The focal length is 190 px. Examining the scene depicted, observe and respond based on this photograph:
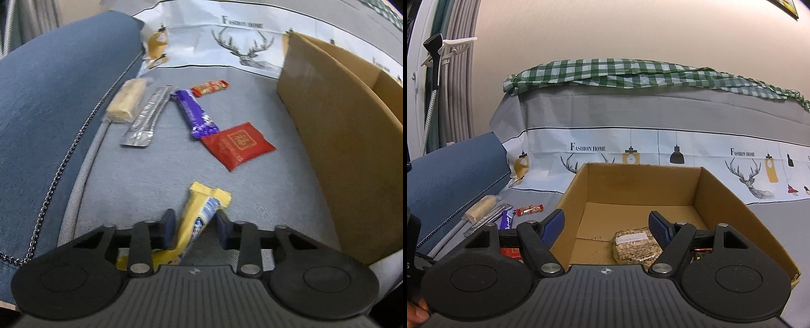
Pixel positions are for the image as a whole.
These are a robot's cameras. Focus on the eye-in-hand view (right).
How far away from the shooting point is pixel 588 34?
0.720 m

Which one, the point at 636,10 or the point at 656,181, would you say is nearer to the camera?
the point at 656,181

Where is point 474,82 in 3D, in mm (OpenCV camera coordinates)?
(-785, -510, 824)

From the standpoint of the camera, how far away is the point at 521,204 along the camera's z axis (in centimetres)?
46.9

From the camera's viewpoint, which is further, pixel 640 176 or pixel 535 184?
pixel 535 184

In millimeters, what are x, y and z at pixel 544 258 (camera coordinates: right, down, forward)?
(-23, 34, 63)

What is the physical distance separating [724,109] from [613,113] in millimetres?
453

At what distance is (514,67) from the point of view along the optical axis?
79.1 cm

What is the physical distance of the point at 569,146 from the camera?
0.669 meters

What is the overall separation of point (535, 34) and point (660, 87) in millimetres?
689

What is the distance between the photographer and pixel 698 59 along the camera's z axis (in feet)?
2.298

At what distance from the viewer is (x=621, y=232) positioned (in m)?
0.310

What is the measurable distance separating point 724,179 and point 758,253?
652 millimetres

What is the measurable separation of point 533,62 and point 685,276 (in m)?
1.000

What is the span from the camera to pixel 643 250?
0.272 metres

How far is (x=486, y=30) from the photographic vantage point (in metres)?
0.711

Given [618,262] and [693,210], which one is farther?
[693,210]
